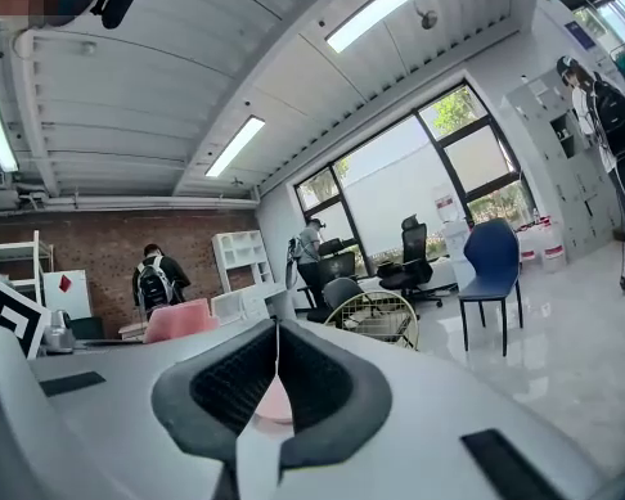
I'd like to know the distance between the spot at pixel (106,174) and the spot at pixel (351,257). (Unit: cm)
Estimated: 356.6 cm.

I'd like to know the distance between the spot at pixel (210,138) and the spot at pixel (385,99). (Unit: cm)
Estimated: 247.4 cm.

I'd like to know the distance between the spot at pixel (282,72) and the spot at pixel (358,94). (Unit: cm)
Estimated: 120.7 cm.

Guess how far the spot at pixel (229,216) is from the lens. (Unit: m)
I'd estimate 3.746 m.

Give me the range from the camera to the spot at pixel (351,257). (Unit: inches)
93.6 in from the camera.

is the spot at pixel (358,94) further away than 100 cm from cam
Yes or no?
Yes

